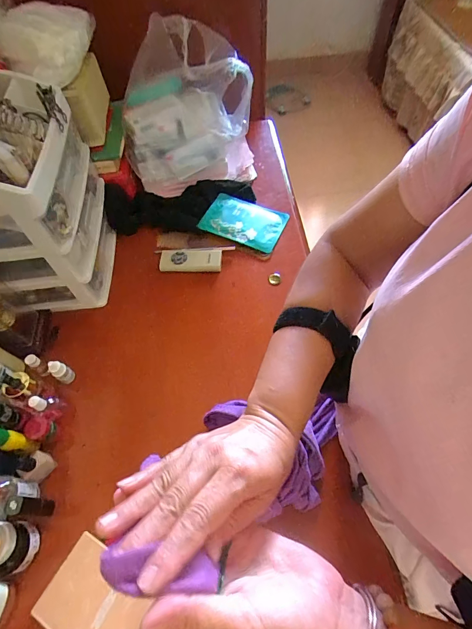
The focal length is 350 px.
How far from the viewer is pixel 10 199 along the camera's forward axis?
0.388 m

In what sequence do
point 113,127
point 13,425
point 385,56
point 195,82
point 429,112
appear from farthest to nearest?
point 385,56, point 429,112, point 113,127, point 195,82, point 13,425

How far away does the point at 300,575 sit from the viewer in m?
0.219

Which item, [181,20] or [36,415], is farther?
[181,20]

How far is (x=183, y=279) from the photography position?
60.2cm

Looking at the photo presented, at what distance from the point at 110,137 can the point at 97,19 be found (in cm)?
16.6

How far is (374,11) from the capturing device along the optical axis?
203.2 cm

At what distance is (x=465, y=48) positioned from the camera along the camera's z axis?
1.474 m

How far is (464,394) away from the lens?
187 millimetres

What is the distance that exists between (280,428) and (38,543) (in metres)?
0.335

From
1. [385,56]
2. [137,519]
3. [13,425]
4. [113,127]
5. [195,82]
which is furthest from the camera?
[385,56]

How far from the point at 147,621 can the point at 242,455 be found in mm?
102

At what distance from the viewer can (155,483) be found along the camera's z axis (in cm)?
23.7

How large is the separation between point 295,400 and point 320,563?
11.5cm

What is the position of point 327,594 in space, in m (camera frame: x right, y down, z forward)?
(0.055, 0.167, 0.210)

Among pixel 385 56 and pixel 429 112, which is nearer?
pixel 429 112

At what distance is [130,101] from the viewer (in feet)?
2.175

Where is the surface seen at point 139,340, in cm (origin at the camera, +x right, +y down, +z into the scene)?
(-15.9, 4.2, 57.7)

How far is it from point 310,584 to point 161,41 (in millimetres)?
724

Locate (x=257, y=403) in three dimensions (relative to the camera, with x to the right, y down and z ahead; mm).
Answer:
(19, 77, 305)

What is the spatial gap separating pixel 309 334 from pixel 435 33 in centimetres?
193.5

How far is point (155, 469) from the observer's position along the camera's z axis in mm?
252
